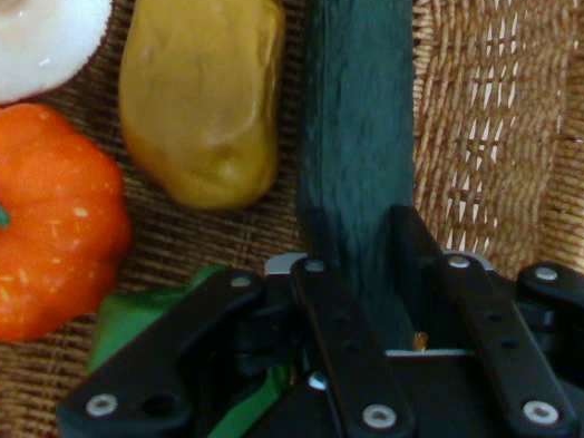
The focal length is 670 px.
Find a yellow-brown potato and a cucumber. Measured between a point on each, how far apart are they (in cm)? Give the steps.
Yellow-brown potato: at (202, 75), depth ≈ 21.7 cm
Cucumber: at (357, 115), depth ≈ 21.0 cm
Gap in the image plane ≈ 5.1 cm
Depth gap = 21.7 - 21.0 = 0.7 cm
Straight-line distance = sqrt(gap in the image plane^2 + depth gap^2) = sqrt(5.1^2 + 0.7^2) = 5.1 cm
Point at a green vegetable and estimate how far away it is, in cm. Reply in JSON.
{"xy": [135, 315], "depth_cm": 19.5}
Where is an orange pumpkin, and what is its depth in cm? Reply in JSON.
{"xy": [0, 214], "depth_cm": 18.8}
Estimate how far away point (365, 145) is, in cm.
20.6
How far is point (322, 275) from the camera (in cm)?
14.1
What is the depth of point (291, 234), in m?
0.26
